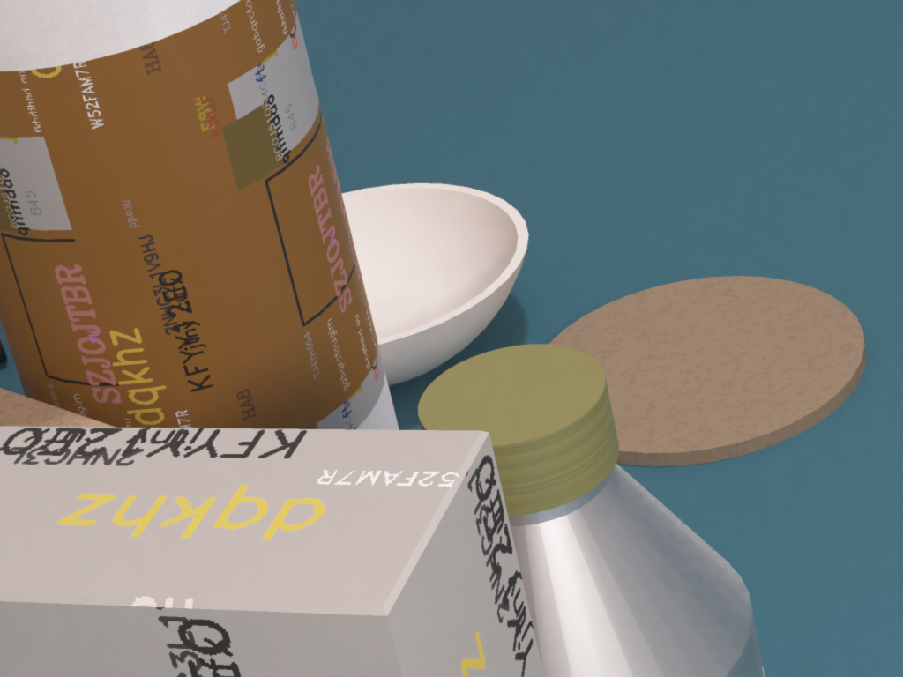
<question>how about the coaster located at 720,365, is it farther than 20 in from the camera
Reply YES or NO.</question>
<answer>YES.</answer>
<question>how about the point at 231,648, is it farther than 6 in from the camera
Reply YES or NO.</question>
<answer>YES.</answer>
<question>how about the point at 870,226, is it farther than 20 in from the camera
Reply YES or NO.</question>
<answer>YES.</answer>
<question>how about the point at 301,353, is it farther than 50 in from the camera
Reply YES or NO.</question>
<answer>NO.</answer>
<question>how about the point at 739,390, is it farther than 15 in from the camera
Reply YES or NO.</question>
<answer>YES.</answer>
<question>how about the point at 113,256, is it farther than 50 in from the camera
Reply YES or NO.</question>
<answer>NO.</answer>
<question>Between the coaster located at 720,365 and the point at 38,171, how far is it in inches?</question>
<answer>About 8.1 in.</answer>
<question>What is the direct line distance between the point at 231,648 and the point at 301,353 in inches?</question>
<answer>About 10.8 in.</answer>
